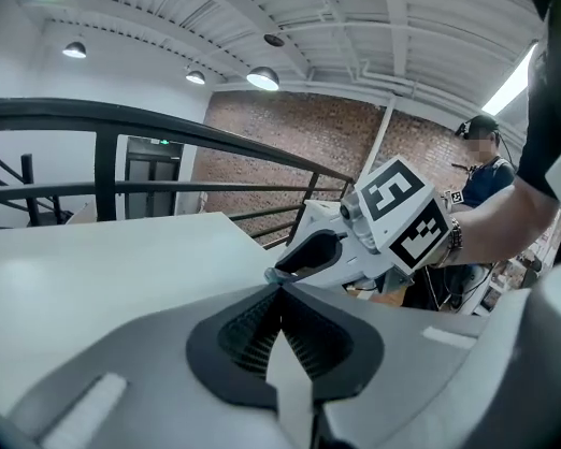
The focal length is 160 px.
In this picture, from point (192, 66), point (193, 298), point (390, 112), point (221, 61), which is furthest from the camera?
point (192, 66)

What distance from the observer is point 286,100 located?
325.2 centimetres

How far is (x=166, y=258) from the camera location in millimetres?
253

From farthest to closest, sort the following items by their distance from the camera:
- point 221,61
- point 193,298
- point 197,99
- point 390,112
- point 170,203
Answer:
point 170,203, point 197,99, point 221,61, point 390,112, point 193,298

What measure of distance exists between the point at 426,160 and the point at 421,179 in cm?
316.1

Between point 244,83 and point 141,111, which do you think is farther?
point 244,83

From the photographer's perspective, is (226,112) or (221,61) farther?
(226,112)

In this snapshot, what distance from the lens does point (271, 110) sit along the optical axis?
11.588ft

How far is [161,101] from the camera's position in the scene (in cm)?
364.9

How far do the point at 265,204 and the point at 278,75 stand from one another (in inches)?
140.16

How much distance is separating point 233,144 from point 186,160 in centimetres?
649.9

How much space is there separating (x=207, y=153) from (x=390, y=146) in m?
5.57

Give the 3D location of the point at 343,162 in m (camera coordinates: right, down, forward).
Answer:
(1.220, -1.178, 2.875)

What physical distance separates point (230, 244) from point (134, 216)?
7.38 metres

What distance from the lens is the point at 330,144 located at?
9.616 feet

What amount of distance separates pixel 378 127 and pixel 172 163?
669.8 centimetres

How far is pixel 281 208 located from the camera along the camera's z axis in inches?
48.74

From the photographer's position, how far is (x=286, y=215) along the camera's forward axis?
12.315 feet

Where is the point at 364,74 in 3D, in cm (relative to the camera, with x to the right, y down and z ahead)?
(136.1, -234.6, 177.8)

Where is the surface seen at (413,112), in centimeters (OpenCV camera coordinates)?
(227.0, -184.1, 190.4)

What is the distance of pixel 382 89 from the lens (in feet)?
6.74

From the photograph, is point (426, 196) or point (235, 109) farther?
point (235, 109)

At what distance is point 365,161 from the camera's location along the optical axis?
2.64m
